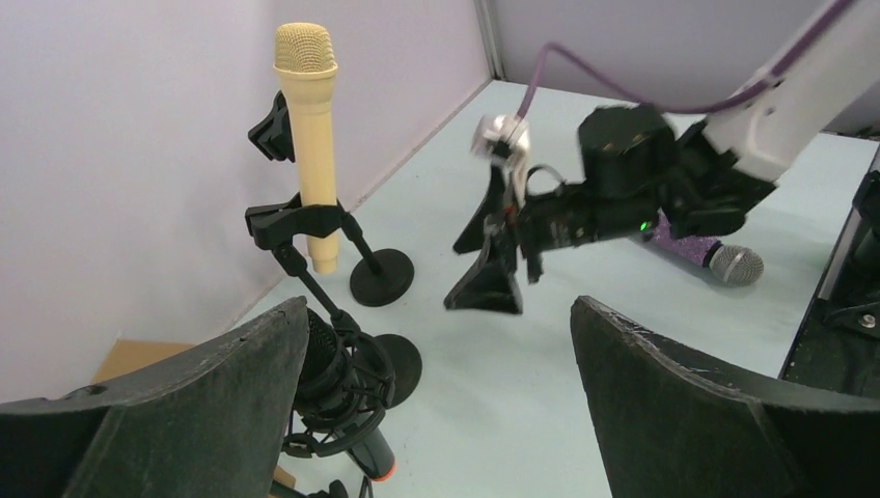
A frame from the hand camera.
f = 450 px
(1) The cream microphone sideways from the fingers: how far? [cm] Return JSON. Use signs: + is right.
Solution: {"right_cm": -10.2}
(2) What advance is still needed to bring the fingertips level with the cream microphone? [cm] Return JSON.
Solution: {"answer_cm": 24.2}
